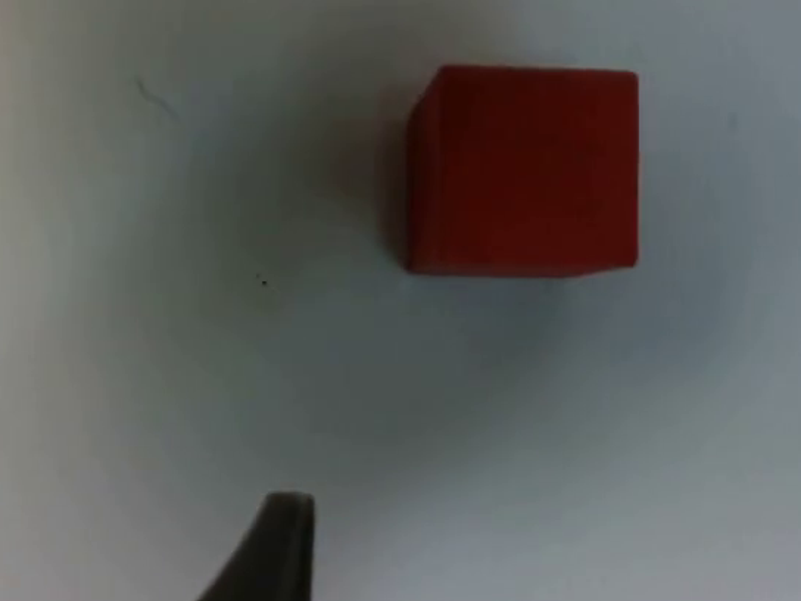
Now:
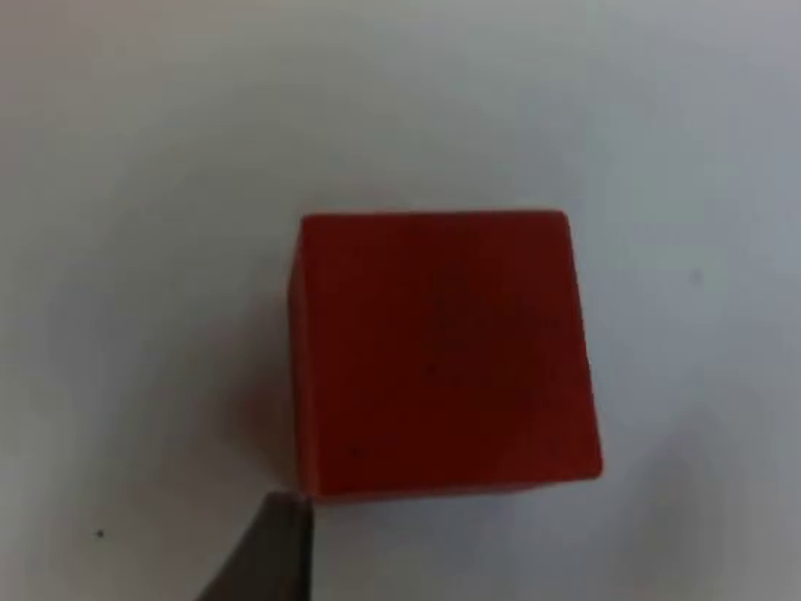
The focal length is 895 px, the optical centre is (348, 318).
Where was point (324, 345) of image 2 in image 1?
[452, 165]
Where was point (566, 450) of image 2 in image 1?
[614, 250]
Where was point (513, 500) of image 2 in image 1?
[566, 288]
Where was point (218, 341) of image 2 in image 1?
[354, 152]
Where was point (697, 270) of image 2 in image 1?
[736, 118]
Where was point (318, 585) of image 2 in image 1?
[418, 336]
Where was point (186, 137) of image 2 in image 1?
out of view
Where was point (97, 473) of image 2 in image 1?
[264, 244]
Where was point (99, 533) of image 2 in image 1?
[265, 287]
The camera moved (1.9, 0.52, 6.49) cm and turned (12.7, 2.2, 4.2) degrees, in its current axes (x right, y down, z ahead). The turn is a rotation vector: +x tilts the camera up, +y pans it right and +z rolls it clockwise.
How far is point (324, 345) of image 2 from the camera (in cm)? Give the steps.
In image 1: (452, 165)
Lens distortion: small
Corrected for the turn = (452, 165) rotated by (-12.7, -2.2, -4.2) degrees = (412, 359)
Parallax in x = 412 - 324 = 88 px
Pixels from centre = 412 - 348 = 64 px
Depth = (focal length * move right - pixels from centre * move ahead) / parallax = (895 * 1.9 - 64 * 6.49) / 88 = (1700.5 - 415.36) / 88 = 1285.14 / 88 = 14.6 cm
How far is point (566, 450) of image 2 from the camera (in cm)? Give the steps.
In image 1: (614, 250)
Lens distortion: small
Corrected for the turn = (614, 250) rotated by (-12.7, -2.2, -4.2) degrees = (580, 431)
Parallax in y = 431 - 450 = -19 px
Pixels from centre = 431 - 318 = 113 px
Depth = (focal length * move down - pixels from centre * move ahead) / parallax = (895 * 0.52 - 113 * 6.49) / (-19) = (465.4 - 733.37) / (-19) = -267.97 / (-19) = 14.1 cm
